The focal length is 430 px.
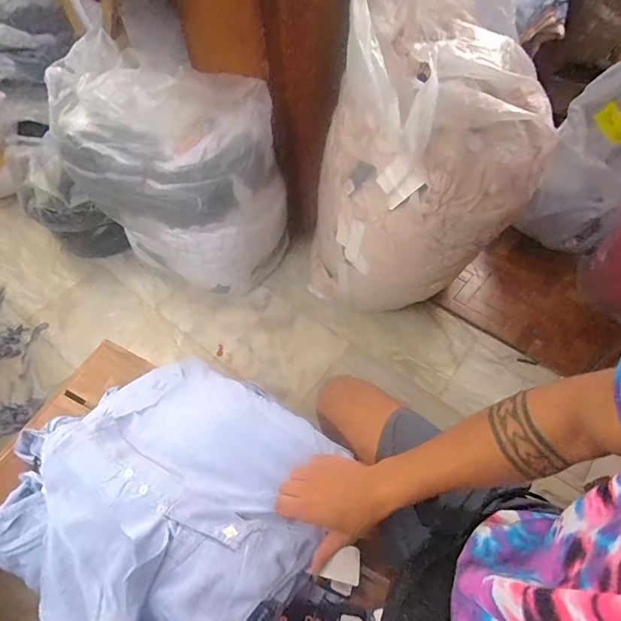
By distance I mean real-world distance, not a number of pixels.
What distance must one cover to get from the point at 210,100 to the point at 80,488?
94.5 cm

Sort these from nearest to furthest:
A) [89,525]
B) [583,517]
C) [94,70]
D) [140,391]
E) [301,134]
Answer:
[583,517]
[89,525]
[140,391]
[94,70]
[301,134]

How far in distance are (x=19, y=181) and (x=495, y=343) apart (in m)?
1.61

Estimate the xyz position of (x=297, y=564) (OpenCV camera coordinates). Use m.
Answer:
(-0.016, 0.313, 0.527)

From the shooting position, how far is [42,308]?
1418 mm

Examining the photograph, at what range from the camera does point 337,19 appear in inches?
41.04

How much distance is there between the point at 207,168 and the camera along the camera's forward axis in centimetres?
110.6

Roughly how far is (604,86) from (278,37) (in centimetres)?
92.7

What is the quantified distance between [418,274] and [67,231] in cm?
112.3

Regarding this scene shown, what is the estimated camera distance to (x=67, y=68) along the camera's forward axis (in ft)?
3.57

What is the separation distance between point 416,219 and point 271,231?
50.8 centimetres

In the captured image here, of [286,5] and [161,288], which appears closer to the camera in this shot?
[286,5]

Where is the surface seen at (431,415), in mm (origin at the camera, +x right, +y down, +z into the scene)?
(342, 297, 1209)

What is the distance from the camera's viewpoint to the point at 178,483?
53.4 centimetres

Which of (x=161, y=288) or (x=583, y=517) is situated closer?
(x=583, y=517)

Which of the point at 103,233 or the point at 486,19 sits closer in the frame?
the point at 486,19

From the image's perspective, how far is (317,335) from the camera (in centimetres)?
134.0

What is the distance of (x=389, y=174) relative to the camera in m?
1.03

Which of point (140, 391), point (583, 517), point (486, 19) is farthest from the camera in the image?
point (486, 19)

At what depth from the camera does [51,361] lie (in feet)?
4.32

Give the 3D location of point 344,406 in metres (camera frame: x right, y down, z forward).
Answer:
(0.057, 0.159, 0.706)

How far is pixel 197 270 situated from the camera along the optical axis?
1339 mm

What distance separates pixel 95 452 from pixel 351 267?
33.76 inches
